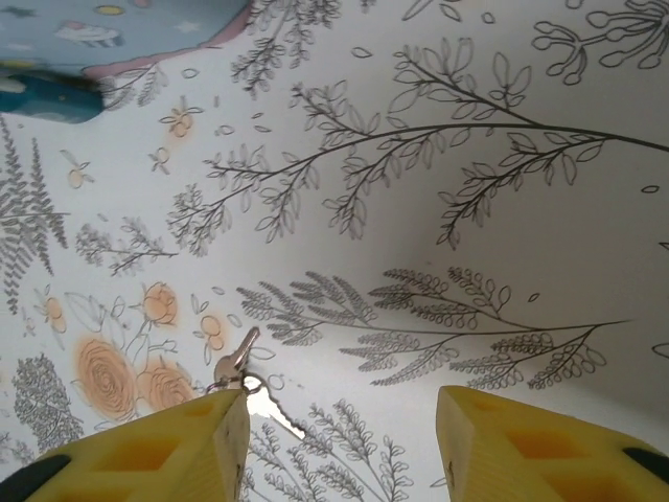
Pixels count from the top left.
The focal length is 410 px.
Q1. does the padlock located at x=47, y=96 fall within 3 inches of gripper tips
A1. no

Q2. Verify: TCP axis passes within 1 inch of the key located at x=238, y=368.
A2. no

Q3. How far does the hand have to reach forward to get level with the key located at x=238, y=368?
A3. about 1.8 inches

